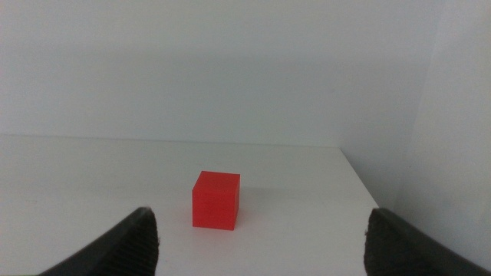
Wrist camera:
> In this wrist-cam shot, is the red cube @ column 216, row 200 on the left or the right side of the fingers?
Confirmed: left.
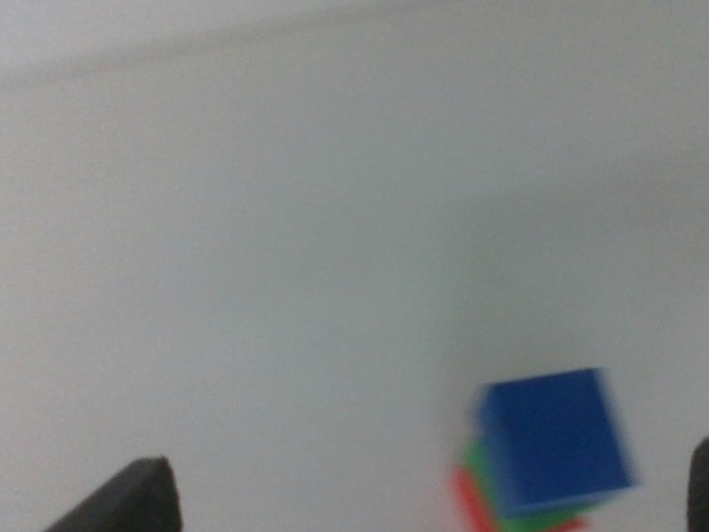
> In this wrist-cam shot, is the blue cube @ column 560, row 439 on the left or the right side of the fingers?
Confirmed: right.
